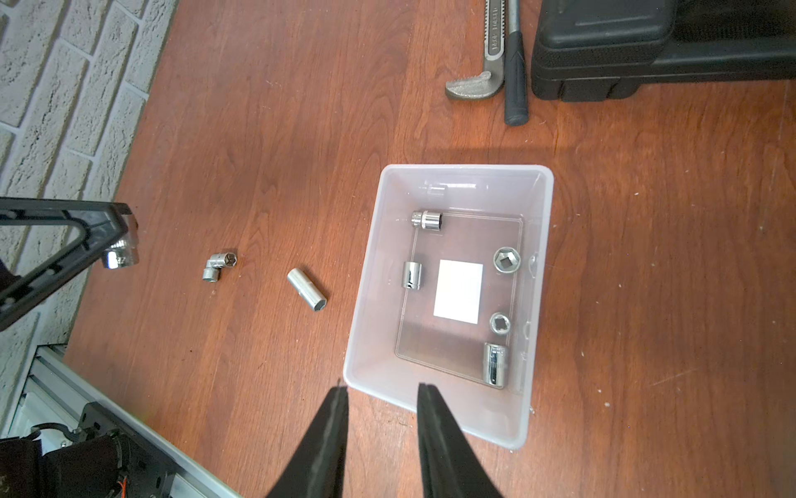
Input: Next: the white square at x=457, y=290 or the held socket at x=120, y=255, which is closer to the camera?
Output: held socket
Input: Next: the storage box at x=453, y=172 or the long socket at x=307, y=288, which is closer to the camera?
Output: storage box
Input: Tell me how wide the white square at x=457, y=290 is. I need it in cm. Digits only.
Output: 3.6
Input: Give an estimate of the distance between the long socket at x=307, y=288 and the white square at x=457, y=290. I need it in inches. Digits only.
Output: 5.8
